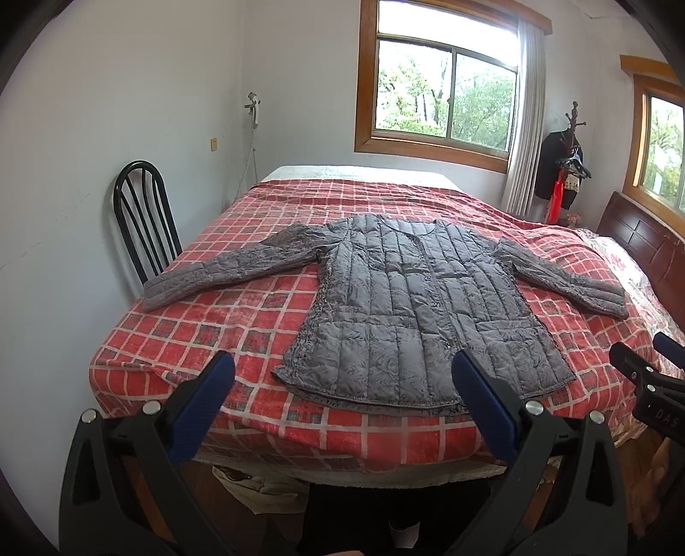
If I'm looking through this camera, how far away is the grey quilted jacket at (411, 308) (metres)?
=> 0.417 metres.
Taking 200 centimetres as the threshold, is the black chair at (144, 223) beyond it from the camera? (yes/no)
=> No.
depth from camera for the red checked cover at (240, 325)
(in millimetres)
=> 404 millimetres.
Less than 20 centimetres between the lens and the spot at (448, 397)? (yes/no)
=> No.
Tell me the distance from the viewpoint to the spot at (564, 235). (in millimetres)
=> 717 millimetres.
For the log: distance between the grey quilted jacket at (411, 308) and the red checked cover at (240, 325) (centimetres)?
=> 28.1 centimetres.
